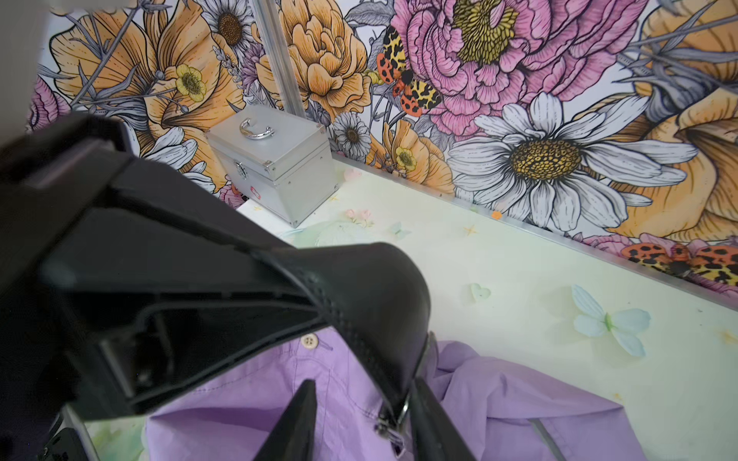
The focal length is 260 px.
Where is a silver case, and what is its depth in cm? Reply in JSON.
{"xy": [280, 170], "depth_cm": 50.2}
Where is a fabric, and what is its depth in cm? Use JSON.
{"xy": [496, 413], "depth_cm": 32.3}
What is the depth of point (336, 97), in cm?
64.6
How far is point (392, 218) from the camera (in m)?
0.59
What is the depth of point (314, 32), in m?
0.56
